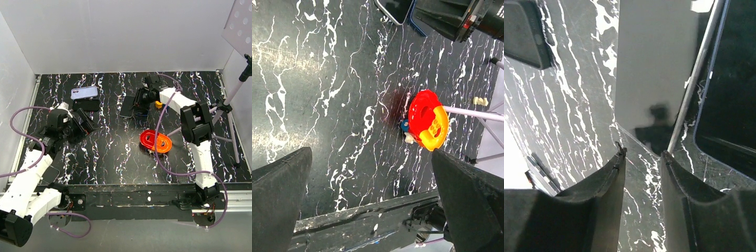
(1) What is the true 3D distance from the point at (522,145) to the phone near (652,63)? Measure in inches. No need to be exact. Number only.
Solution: 22
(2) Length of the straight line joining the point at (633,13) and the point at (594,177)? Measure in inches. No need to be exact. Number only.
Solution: 5
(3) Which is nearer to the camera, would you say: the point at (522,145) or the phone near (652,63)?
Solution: phone near (652,63)
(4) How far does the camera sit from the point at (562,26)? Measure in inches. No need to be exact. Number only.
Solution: 8
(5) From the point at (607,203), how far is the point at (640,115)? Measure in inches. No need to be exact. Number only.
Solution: 5
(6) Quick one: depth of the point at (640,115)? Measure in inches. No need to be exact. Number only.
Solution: 7
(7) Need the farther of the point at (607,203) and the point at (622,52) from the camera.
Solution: point at (622,52)
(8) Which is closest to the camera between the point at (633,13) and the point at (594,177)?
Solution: point at (594,177)
